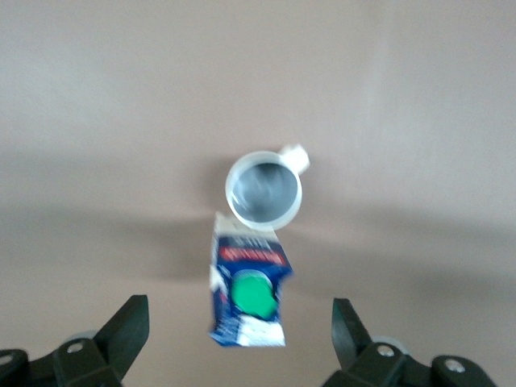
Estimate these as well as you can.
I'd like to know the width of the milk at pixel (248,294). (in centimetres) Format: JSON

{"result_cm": 6.4}

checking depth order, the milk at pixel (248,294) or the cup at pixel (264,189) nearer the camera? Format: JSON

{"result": "milk"}

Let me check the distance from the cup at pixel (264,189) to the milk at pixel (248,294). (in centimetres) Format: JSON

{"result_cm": 19.8}

